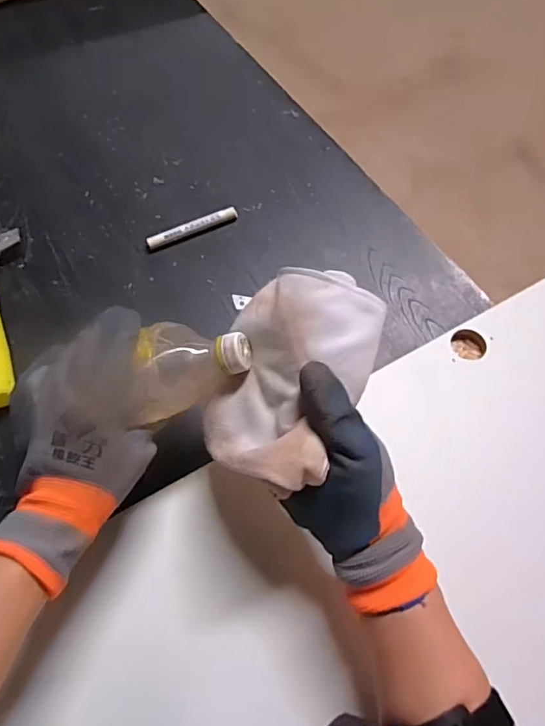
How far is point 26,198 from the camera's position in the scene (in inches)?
24.06

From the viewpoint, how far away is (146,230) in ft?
1.93

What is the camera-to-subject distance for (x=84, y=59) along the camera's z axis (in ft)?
2.40

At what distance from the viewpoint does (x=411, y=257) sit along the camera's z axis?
0.57m

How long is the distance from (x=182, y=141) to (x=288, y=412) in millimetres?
465

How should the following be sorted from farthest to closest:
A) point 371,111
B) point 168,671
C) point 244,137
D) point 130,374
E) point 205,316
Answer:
point 371,111, point 244,137, point 205,316, point 168,671, point 130,374

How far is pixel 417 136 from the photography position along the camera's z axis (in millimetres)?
1687

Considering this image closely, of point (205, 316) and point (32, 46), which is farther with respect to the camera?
point (32, 46)

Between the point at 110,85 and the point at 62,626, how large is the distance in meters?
0.67

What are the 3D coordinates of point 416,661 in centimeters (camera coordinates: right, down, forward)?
(8.4, 17.4, 30.9)

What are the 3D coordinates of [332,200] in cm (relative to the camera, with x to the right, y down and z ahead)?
(7.3, -20.1, 60.8)

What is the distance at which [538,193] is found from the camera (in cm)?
172.6

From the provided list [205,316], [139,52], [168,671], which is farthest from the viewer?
[139,52]

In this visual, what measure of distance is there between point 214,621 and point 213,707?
0.05 meters

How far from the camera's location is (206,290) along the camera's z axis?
55.3 centimetres

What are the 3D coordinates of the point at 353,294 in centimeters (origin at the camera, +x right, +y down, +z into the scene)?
(5.7, -4.9, 35.1)

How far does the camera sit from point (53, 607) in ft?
1.32

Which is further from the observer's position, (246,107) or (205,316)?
(246,107)

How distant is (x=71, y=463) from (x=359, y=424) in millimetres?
185

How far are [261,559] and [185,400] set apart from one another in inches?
5.57

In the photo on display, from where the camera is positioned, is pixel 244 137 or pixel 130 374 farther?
pixel 244 137

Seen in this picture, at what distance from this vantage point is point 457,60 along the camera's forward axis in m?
1.69

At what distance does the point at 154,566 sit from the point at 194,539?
3.7cm
